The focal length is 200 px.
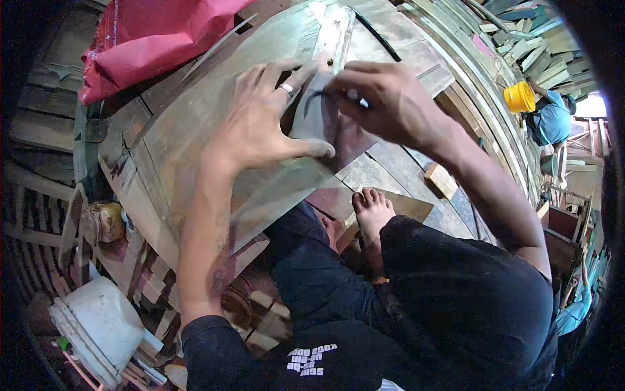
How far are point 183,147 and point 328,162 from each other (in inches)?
8.62

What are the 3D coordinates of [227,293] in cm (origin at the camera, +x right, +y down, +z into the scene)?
(-36.6, 41.3, 76.4)

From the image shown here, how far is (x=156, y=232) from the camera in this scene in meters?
0.292

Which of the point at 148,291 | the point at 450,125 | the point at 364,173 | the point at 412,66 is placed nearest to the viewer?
the point at 450,125

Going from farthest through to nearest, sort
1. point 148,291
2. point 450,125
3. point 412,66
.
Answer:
1. point 148,291
2. point 412,66
3. point 450,125

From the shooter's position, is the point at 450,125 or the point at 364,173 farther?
the point at 364,173

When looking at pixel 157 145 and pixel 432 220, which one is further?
pixel 432 220

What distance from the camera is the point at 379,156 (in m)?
0.964

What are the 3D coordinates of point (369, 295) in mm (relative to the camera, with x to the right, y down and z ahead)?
(113, 179, 337)

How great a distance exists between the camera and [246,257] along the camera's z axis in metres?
0.309

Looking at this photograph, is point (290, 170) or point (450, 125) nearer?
point (450, 125)

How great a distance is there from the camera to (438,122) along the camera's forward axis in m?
0.160

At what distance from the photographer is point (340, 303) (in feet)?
1.189

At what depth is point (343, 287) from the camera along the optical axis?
38.7 centimetres

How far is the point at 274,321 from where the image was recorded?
107.8 cm

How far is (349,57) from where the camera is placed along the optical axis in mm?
234

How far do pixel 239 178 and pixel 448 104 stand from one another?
115.9 centimetres

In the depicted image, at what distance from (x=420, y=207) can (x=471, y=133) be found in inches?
31.29

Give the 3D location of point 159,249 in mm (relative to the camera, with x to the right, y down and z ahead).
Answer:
(-288, 95, 295)

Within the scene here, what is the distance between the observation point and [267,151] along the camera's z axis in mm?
208

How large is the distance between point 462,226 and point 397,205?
818 mm

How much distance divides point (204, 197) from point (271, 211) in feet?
0.342

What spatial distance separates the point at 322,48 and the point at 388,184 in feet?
2.861
